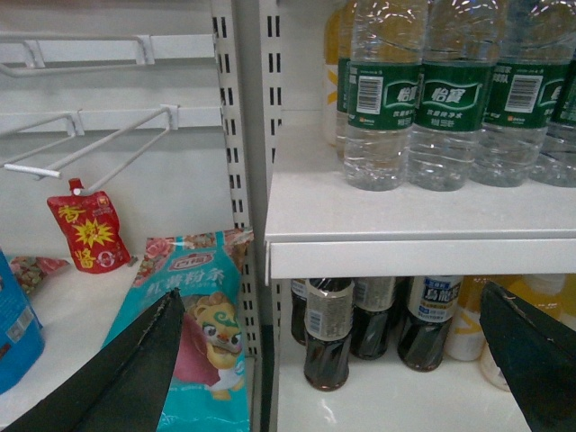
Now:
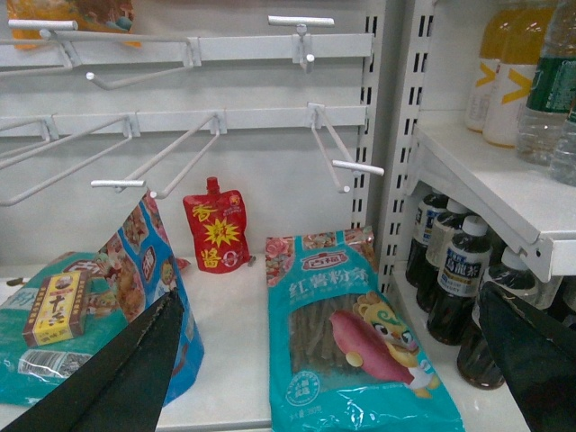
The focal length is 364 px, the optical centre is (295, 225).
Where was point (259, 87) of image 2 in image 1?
[114, 89]
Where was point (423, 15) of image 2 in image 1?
[269, 15]
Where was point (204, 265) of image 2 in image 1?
[81, 266]
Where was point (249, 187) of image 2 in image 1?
[124, 188]
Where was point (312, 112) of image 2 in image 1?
[165, 114]
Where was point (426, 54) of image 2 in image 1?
[278, 54]
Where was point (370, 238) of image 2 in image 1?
[250, 239]
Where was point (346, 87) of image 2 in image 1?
[204, 88]
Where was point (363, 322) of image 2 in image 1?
[193, 323]
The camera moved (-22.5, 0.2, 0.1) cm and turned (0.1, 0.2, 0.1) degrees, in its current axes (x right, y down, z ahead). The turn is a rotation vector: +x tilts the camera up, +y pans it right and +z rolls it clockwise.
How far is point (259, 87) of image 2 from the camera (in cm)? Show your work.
Match in image 1: (114, 89)
Lens distortion: small
Without the rotation = (114, 89) rotated by (-0.1, -0.2, -0.1) degrees = (112, 90)
Parallax in x = 112 − 259 = -147 px
Pixels from centre = 112 − 295 = -183 px
Depth = (focal length × move right − pixels from centre × move ahead) ÷ parallax = (364 × (-22.5) − (-183) × 0.1) ÷ (-147) = (-8190 − (-18.3)) ÷ (-147) = -8171.7 ÷ (-147) = 55.6 cm
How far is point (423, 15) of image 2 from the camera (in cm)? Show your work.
Match in image 1: (269, 15)
Lens distortion: small
Without the rotation = (269, 15) rotated by (-0.1, -0.2, -0.1) degrees = (267, 16)
Parallax in x = 267 − 423 = -156 px
Pixels from centre = 267 − 295 = -28 px
Depth = (focal length × move right − pixels from centre × move ahead) ÷ parallax = (364 × (-22.5) − (-28) × 0.1) ÷ (-156) = (-8190 − (-2.8)) ÷ (-156) = -8187.2 ÷ (-156) = 52.5 cm
